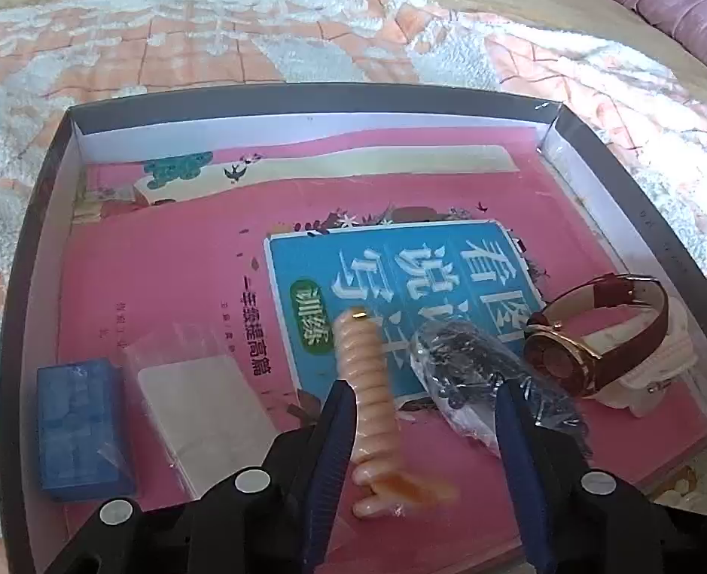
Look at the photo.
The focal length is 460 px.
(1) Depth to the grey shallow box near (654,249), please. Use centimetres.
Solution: 22.2 cm
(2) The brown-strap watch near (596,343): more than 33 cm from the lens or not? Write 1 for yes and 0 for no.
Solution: 0
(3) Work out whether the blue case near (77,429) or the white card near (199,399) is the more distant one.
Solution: the white card
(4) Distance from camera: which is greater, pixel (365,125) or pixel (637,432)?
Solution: pixel (365,125)
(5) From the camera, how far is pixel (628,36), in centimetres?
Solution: 63.2 cm
